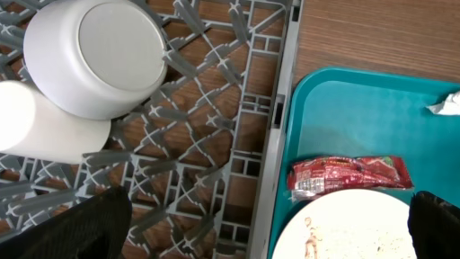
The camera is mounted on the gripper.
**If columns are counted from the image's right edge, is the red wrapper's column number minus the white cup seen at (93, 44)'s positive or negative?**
negative

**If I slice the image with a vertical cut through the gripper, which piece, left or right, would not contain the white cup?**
right

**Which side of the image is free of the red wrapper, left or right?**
left

